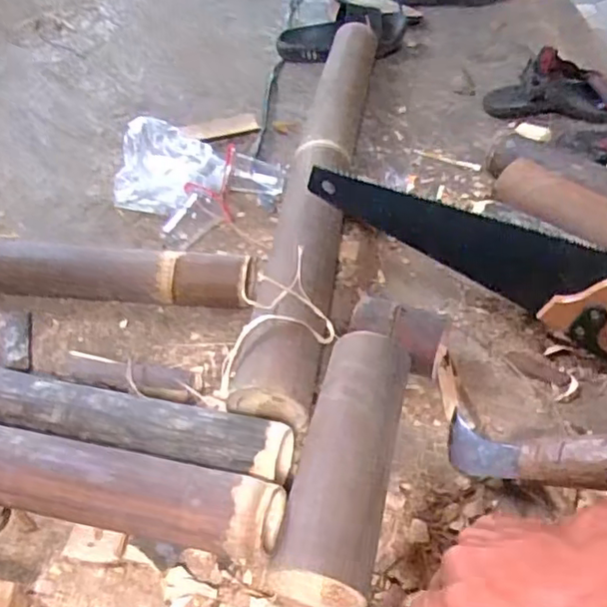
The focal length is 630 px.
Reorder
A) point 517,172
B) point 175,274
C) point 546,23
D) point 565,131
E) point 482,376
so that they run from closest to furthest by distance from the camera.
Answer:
point 482,376
point 175,274
point 517,172
point 565,131
point 546,23

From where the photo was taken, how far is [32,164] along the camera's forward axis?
99.9 cm

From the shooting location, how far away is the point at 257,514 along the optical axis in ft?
1.631

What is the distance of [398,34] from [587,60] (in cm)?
35.2

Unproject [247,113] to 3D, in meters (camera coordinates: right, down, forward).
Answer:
(-0.094, -0.319, 1.056)

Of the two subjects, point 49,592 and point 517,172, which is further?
point 517,172

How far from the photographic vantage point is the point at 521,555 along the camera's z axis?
0.369 m

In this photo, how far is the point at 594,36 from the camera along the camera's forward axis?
3.931 ft

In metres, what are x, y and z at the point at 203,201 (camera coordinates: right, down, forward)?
(-0.137, -0.141, 0.871)

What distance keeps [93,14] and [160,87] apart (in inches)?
16.24

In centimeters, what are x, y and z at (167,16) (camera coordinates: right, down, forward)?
(-28.8, -61.0, 134.3)

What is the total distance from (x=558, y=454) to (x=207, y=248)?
517 mm

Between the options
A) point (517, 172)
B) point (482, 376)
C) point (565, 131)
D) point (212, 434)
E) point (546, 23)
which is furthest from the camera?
point (546, 23)

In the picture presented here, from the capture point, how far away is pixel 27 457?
54.4 centimetres

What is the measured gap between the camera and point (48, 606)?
53.2 cm

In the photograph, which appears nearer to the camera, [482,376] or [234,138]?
[482,376]

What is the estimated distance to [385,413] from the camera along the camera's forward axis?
1.849 ft

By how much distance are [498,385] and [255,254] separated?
1.196 ft

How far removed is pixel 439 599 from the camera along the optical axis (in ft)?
1.236

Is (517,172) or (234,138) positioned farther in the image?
(234,138)

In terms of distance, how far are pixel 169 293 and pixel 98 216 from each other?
0.231m

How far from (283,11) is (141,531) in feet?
3.909

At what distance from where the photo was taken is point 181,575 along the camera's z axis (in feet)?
1.768
